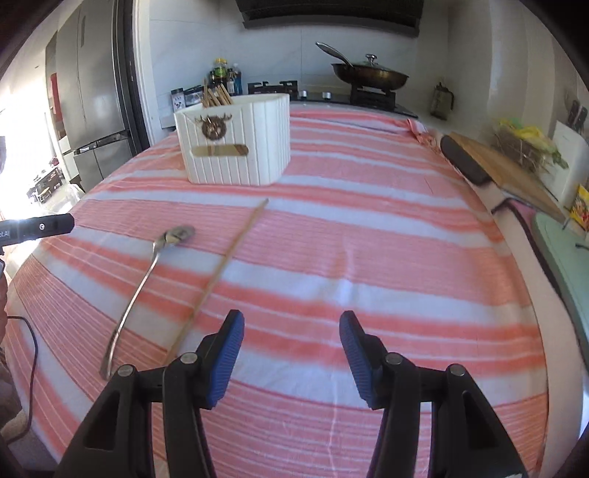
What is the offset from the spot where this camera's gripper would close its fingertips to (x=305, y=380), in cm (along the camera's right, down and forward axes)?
(0.9, 4.9, 0.7)

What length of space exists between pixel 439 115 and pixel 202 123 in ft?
3.669

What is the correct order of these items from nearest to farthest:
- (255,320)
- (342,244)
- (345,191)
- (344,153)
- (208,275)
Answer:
(255,320), (208,275), (342,244), (345,191), (344,153)

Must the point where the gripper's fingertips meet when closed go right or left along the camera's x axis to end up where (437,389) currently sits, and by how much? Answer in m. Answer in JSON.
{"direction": "right", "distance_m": 0.051}

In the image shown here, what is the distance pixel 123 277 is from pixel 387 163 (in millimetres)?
458

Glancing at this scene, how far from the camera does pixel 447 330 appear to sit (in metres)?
0.152

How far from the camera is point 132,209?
0.965ft

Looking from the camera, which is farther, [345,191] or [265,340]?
[345,191]

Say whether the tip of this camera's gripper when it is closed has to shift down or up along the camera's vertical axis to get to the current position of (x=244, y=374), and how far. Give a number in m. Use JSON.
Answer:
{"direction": "down", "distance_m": 0.047}

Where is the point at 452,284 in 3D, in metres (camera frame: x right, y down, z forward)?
(0.163, 0.030, 0.184)

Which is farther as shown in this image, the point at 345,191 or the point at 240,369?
the point at 345,191

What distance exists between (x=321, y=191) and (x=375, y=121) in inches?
17.10

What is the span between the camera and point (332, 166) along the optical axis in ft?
1.176

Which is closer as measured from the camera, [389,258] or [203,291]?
[203,291]

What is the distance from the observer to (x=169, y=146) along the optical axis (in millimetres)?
517

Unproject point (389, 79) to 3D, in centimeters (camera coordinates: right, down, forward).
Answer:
(36.7, -64.7, 59.2)

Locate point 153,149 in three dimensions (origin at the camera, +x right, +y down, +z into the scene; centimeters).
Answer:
(-40.7, -31.1, 53.1)

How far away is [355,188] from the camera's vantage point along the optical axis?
30.6 centimetres

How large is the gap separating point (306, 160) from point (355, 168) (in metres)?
0.089

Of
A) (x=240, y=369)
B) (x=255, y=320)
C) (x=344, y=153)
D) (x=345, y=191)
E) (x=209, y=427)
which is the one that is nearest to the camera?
(x=209, y=427)

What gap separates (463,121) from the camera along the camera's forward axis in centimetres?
61.3

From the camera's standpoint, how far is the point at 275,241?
232 mm

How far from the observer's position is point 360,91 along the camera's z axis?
69.0 centimetres

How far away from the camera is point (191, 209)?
0.920 ft

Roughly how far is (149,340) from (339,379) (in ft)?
0.495

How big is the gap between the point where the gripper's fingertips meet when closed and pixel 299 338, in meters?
0.040

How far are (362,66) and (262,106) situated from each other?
2.144 feet
